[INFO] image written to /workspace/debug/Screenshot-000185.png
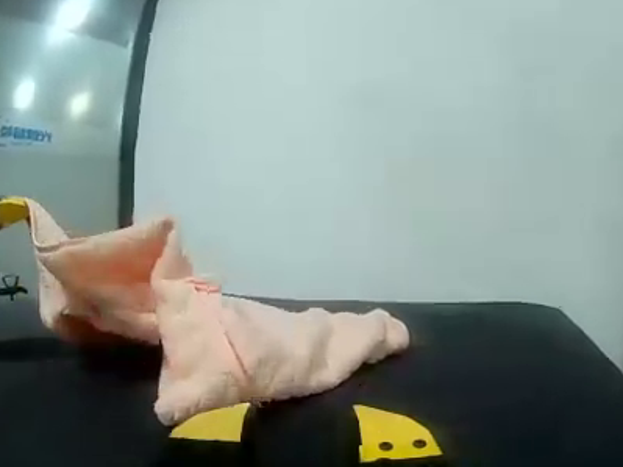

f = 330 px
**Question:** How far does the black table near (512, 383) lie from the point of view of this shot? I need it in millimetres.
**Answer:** 205 mm

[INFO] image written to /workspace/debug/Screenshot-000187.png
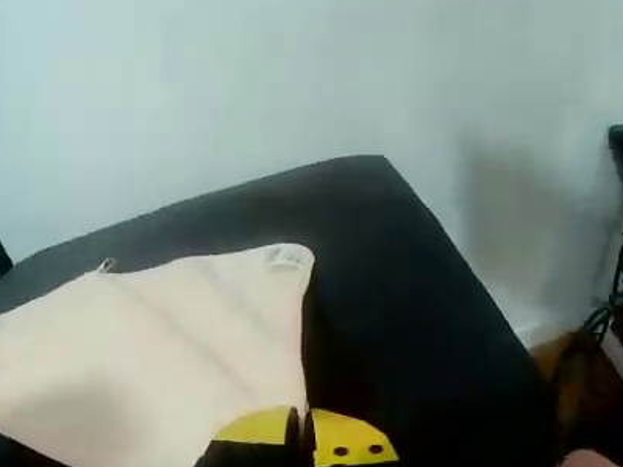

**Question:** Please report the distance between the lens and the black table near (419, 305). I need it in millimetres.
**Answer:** 249 mm

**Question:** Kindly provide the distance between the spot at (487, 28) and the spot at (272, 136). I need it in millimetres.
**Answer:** 524 mm

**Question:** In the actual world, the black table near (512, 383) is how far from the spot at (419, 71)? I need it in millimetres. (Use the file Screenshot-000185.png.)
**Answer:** 611 mm

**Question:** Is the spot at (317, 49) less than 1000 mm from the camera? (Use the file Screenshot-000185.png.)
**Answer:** Yes

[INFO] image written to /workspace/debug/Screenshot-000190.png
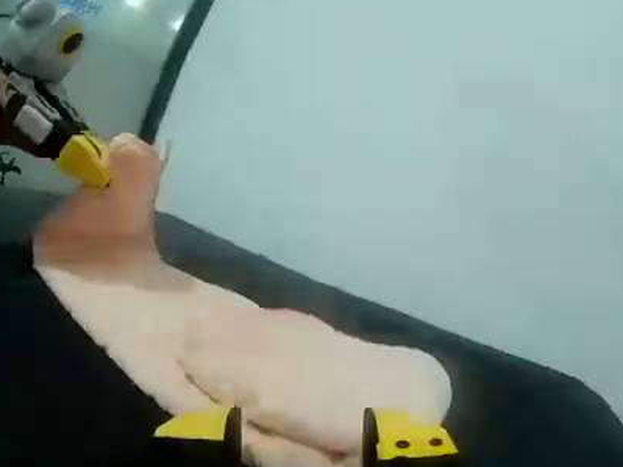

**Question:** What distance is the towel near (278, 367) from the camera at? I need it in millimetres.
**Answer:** 186 mm

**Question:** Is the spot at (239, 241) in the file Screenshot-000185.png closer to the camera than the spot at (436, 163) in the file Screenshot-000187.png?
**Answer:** No

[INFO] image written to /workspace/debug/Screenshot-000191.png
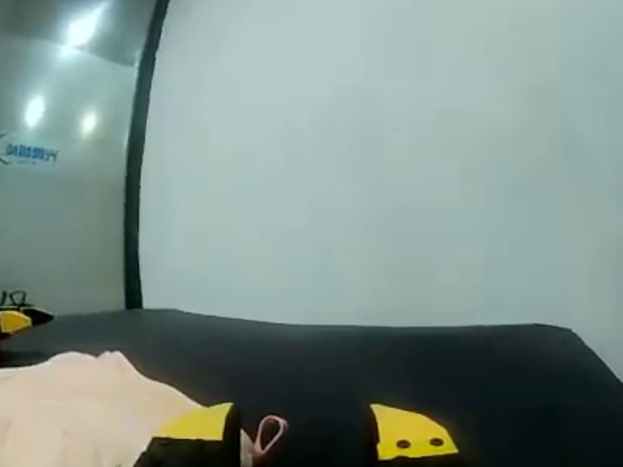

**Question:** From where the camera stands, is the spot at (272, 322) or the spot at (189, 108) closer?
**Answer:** The spot at (272, 322)

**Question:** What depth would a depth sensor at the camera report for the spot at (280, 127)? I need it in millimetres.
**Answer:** 776 mm

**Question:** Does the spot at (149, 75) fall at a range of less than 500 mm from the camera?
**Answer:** No

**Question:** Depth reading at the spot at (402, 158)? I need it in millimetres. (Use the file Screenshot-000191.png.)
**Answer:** 613 mm

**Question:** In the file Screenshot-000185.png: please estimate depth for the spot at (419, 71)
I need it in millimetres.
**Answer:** 604 mm

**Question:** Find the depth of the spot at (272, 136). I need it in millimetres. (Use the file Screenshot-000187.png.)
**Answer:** 658 mm

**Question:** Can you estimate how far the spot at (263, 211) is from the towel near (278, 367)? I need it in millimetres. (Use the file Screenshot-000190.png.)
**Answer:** 549 mm

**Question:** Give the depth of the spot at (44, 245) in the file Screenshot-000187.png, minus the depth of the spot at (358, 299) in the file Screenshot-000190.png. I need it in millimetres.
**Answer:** 215 mm

